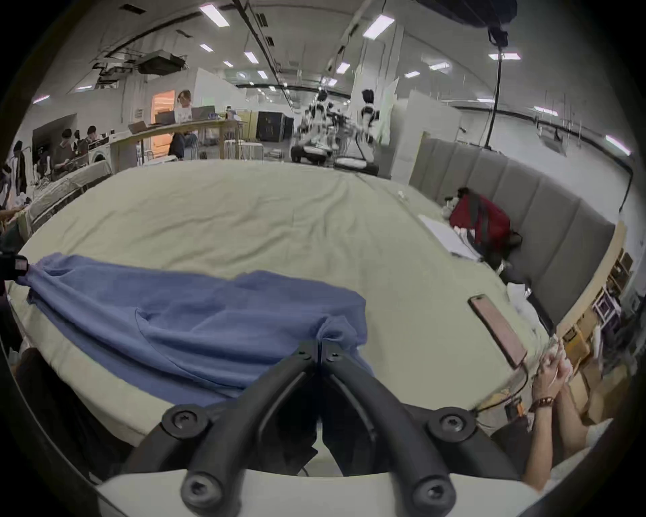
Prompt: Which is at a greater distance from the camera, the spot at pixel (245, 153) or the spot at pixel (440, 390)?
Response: the spot at pixel (245, 153)

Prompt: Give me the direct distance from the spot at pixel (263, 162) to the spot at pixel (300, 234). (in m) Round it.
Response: roughly 0.8m

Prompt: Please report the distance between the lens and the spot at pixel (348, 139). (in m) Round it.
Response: roughly 3.2m

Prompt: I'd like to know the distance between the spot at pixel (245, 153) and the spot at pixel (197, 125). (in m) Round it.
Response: roughly 0.9m

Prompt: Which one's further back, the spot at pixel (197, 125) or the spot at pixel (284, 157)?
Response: the spot at pixel (284, 157)

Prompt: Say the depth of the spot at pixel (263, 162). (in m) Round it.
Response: roughly 0.9m

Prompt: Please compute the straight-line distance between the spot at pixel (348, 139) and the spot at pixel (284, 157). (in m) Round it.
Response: roughly 1.5m

